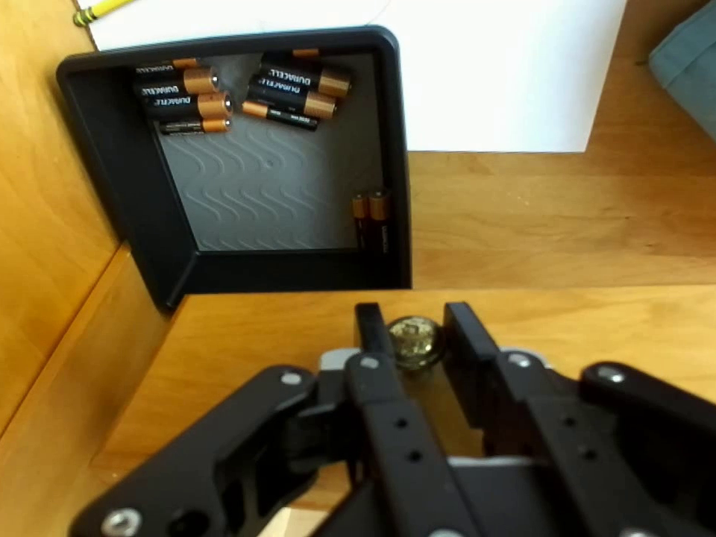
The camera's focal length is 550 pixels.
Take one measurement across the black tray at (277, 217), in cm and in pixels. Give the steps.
Real size ~ 17.8 cm
Edge pixels: (93, 184), (407, 152)
Size in pixels = sqrt((407 - 93)**2 + (184 - 152)**2) = 316 px
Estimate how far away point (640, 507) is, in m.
0.07
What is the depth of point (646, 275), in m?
0.37
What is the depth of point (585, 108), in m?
0.29
